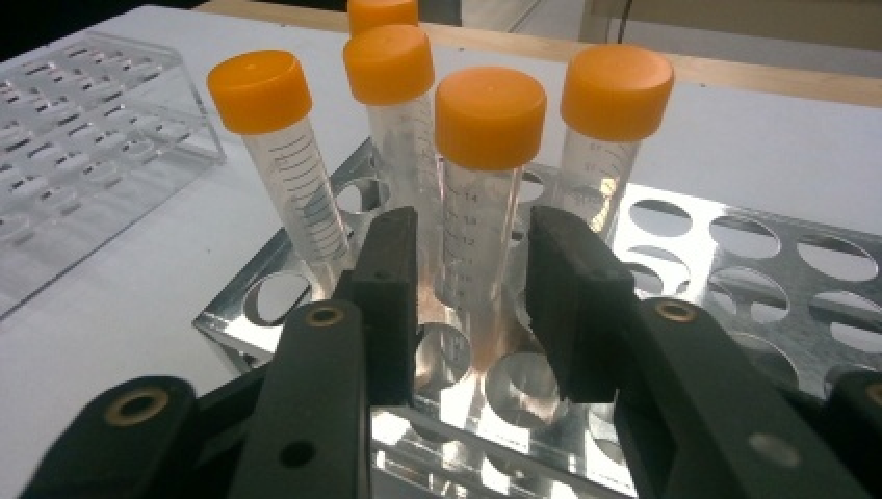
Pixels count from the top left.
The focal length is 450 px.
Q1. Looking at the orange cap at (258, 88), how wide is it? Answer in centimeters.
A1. 1.9 cm.

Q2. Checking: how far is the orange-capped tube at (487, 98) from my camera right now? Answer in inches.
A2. 2.9 in.

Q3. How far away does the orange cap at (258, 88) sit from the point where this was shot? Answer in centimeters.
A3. 9.5 cm.

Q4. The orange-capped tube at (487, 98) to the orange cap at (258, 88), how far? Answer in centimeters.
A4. 5.2 cm.

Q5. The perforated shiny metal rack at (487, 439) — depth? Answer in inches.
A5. 3.8 in.

